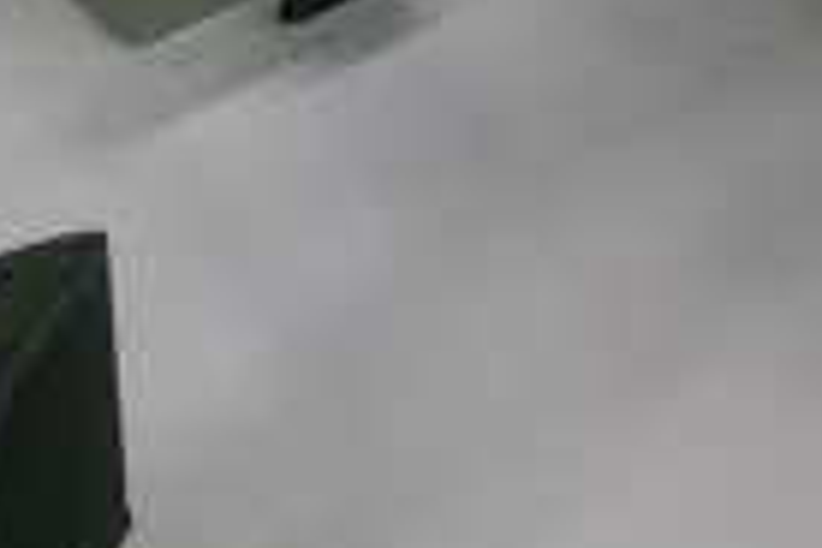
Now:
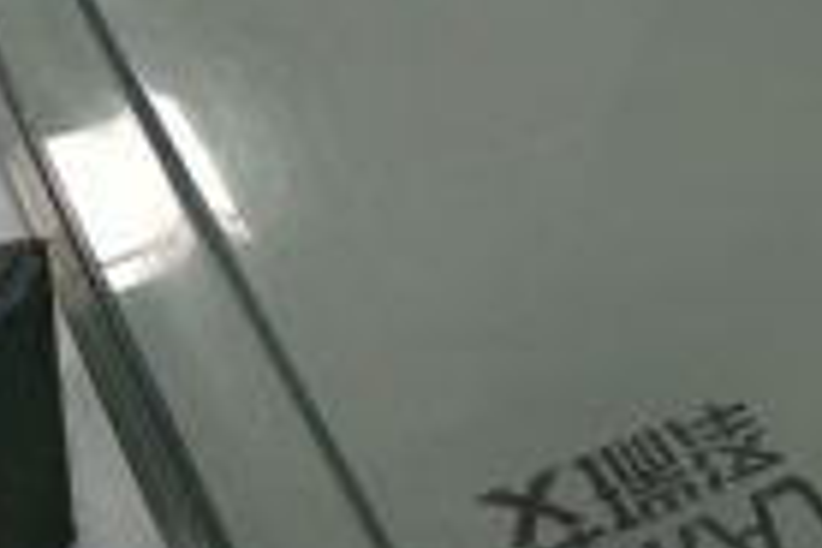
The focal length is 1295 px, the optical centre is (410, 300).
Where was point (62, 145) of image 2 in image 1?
out of view
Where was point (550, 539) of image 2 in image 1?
out of view
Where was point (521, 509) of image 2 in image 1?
out of view
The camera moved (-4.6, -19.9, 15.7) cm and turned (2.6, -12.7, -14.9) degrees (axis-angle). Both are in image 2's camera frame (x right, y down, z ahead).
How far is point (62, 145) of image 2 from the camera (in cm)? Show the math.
Same point in image 1: out of view, so can't triangulate
Depth by eye ≈ 10.7 cm
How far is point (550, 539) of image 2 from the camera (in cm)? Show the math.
Same point in image 1: out of view, so can't triangulate
Depth by eye ≈ 9.6 cm
